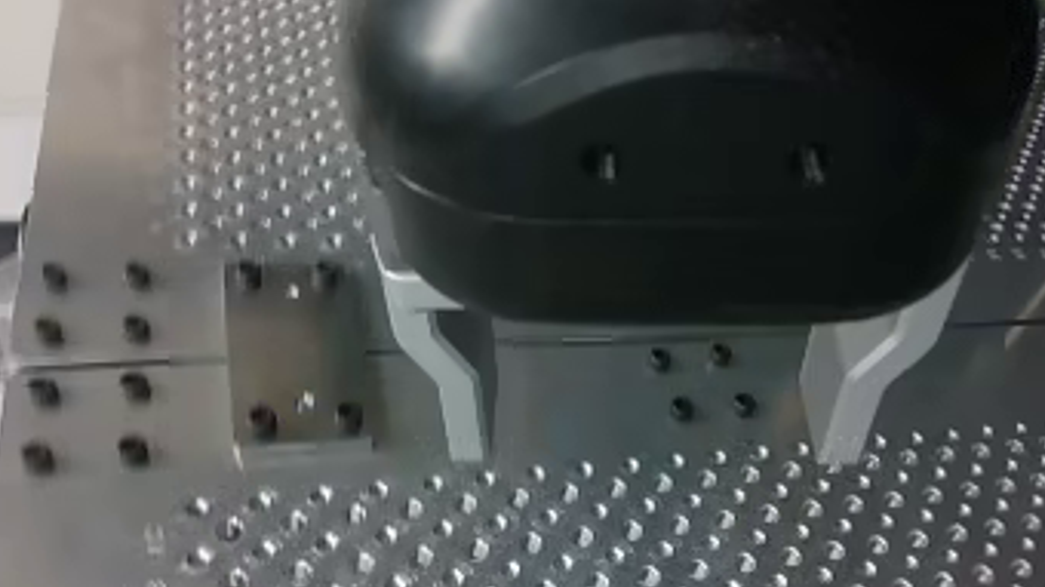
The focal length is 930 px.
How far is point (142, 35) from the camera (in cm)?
50.0
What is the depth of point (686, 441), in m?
0.39
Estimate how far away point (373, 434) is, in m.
0.35
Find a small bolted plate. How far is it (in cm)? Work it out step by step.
Pixel: (293, 364)
Opposite edges: (228, 356), (363, 348)
Span in the image = √((363 - 228)² + (356 - 348)²) = 135 px
Actual span ≈ 5.1 cm
Depth = focal length × actual span / span in the image = 930 × 5.1 / 135 = 35.1 cm
